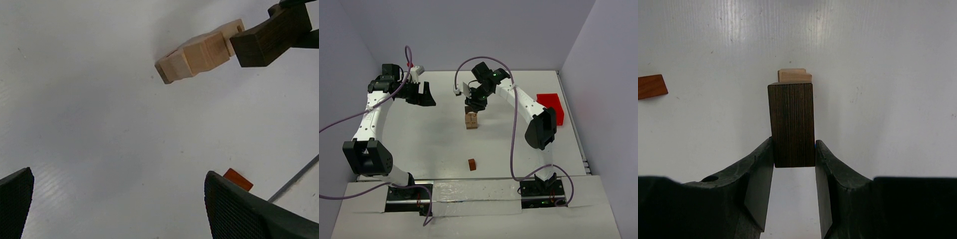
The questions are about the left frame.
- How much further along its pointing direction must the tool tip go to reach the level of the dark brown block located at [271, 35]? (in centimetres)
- About 13.5 centimetres, forward only.
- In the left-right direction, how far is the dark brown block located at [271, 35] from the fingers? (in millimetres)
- Best guess: 119 millimetres to the right.
